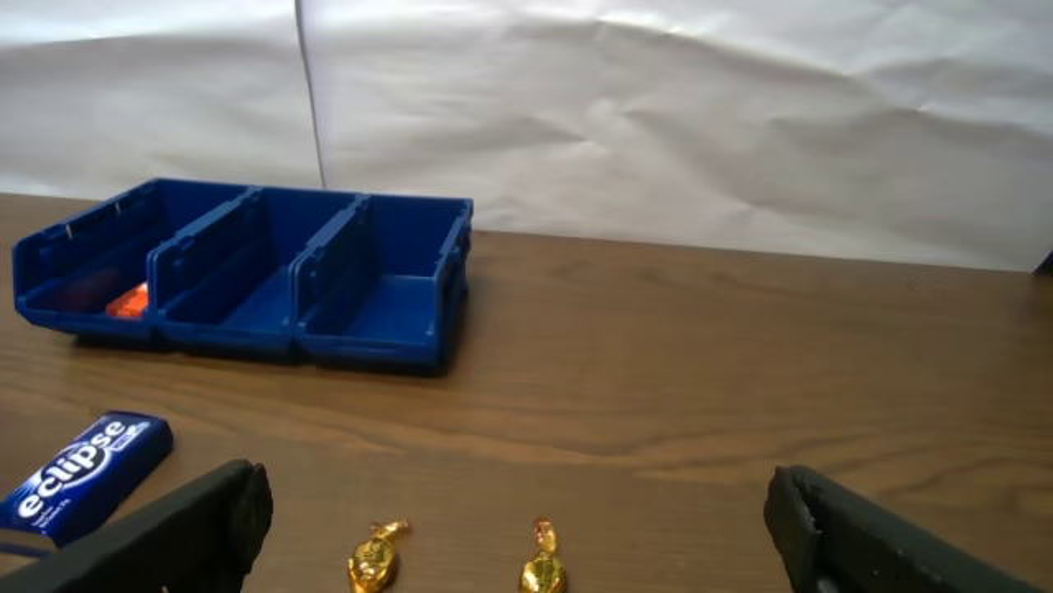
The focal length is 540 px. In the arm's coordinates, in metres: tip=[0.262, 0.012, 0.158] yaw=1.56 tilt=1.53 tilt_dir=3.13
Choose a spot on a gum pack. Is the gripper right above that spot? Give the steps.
Gum pack: at (83, 470)
Going straight down, the gripper lands: below the picture
Gap right in the picture ~ -0.219 m
Gap up in the picture ~ 0.115 m
Picture right, in the arm's axes = (cos(yaw), sin(yaw)) = (cos(1.56), sin(1.56)) = (0.011, 1.000)
Picture up, in the arm's axes = (-sin(yaw), cos(yaw)) = (-1.000, 0.011)
Move = gap right * picture right + gap up * picture up = -0.219 * (0.011, 1.000) + 0.115 * (-1.000, 0.011) = (-0.117, -0.218) m
Target = tip + move = (0.262, 0.012) + (-0.117, -0.218) = (0.145, -0.206) m
Distance to move = sqrt((-0.117)**2 + (-0.218)**2) = 0.247 m
Lined up (within 0.02 m)? 0.247 >= 0.02, so no
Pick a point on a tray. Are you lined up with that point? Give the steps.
Tray: at (380, 322)
Going straight down, the gripper lands: below the picture
Gap right in the picture ~ -0.115 m
Gap up in the picture ~ 0.298 m
Picture right, in the arm's axes = (cos(yaw), sin(yaw)) = (cos(1.56), sin(1.56)) = (0.011, 1.000)
Picture up, in the arm's axes = (-sin(yaw), cos(yaw)) = (-1.000, 0.011)
Move = gap right * picture right + gap up * picture up = -0.115 * (0.011, 1.000) + 0.298 * (-1.000, 0.011) = (-0.299, -0.112) m
Target = tip + move = (0.262, 0.012) + (-0.299, -0.112) = (-0.037, -0.100) m
Distance to move = sqrt((-0.299)**2 + (-0.112)**2) = 0.319 m
Lined up (within 0.02 m)? 0.319 >= 0.02, so no
